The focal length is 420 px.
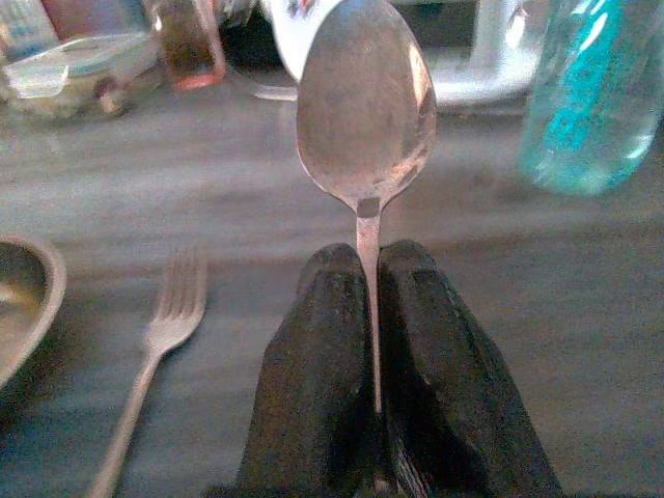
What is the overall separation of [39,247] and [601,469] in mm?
236

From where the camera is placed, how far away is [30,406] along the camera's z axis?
15.7 cm

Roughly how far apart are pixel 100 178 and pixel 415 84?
28.1cm

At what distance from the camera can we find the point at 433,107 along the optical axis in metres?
0.12

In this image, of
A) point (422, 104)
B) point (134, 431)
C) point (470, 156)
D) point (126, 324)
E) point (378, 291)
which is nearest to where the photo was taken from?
point (378, 291)

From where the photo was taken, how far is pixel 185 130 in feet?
1.23

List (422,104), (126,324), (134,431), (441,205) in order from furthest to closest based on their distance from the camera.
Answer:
(441,205), (126,324), (134,431), (422,104)

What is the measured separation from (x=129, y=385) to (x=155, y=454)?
0.111 feet

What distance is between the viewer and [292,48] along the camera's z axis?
1.211 feet

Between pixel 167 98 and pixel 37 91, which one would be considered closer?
pixel 37 91

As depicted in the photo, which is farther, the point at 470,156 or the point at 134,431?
the point at 470,156

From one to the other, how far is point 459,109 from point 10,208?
34.8 cm

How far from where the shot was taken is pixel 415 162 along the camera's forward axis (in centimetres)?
11.9

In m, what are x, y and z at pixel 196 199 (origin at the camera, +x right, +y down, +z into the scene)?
(-0.089, -0.028, 0.273)

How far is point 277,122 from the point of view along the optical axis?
365 millimetres

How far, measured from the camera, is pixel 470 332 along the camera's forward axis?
6.6 centimetres

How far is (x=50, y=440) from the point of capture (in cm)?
14.5

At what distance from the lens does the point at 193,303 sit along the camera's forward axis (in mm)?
194

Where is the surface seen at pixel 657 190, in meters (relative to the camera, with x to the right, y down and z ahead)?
(0.180, -0.029, 0.228)

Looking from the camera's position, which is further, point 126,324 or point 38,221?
point 38,221

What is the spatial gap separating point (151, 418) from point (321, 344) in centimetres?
11.7

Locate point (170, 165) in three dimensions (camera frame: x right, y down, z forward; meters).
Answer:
(-0.124, -0.059, 0.320)

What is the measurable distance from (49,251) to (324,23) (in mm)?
162
